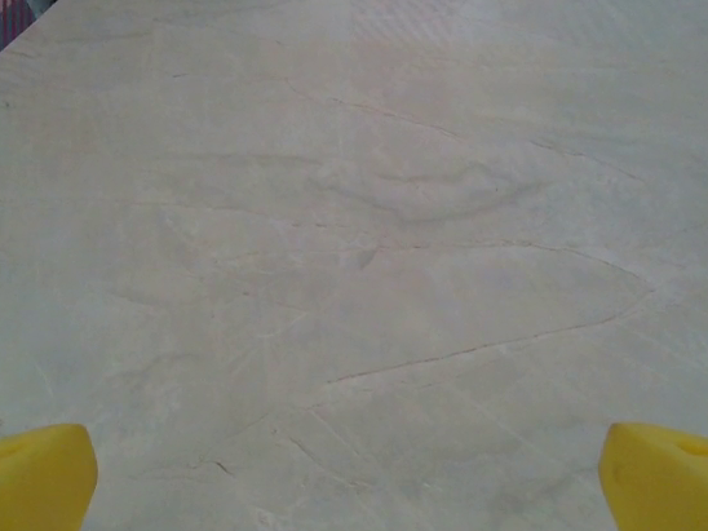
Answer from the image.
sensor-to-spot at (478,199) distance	0.213 meters
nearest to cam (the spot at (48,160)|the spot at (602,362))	the spot at (602,362)
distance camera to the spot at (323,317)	0.179 meters
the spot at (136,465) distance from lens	0.149 meters
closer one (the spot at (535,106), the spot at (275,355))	the spot at (275,355)
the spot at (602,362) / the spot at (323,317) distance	0.093 meters
